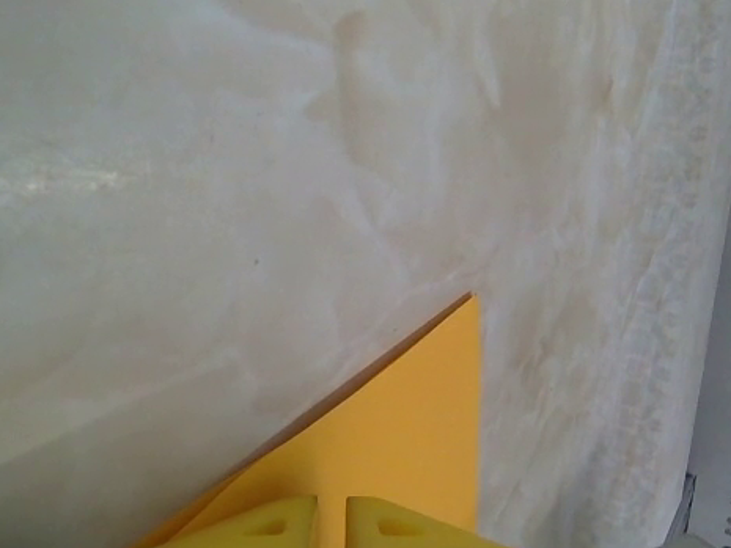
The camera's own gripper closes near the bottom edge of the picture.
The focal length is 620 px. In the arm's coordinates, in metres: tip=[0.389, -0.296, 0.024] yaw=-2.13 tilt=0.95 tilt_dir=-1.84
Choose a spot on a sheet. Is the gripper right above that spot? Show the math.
Sheet: at (418, 418)
Spot straight below the gripper: (288, 507)
Error right in the image ≈ 0.040 m
Error up in the image ≈ 0.002 m
Image right, in the arm's axes = (cos(yaw), sin(yaw)) = (cos(-2.13), sin(-2.13)) = (-0.531, -0.848)
Image up, in the arm's axes = (-sin(yaw), cos(yaw)) = (0.848, -0.531)
Move = error right × image right + error up × image up = 0.040 × (-0.531, -0.848) + 0.002 × (0.848, -0.531) = (-0.020, -0.035) m
Target = tip + move = (0.389, -0.296) + (-0.020, -0.035) = (0.369, -0.331) m
Length of the move = √((-0.020)² + (-0.035)²) = 0.040 m
Lined up (within 0.02 m)? 0.040 ≥ 0.02, so no
